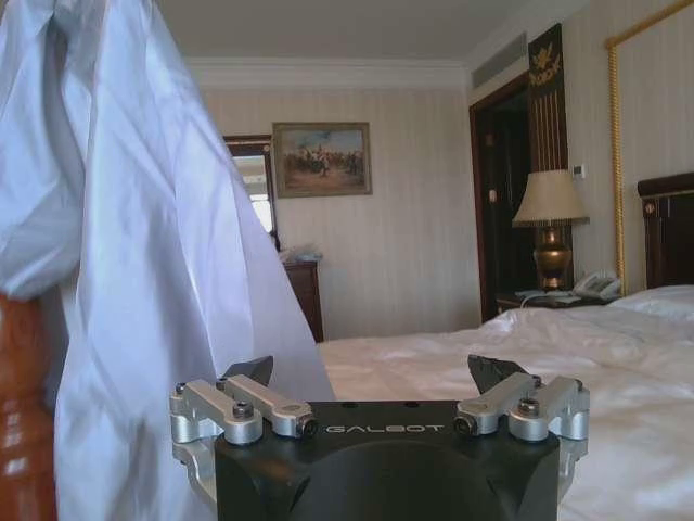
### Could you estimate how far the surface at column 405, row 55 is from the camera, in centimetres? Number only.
363.4

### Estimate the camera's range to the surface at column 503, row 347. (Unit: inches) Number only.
58.9

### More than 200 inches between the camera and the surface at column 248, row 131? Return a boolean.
False

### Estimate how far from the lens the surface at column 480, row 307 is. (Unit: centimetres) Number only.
399.9

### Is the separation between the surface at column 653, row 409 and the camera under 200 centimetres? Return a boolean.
True

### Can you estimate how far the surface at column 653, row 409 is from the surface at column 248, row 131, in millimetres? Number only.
3270

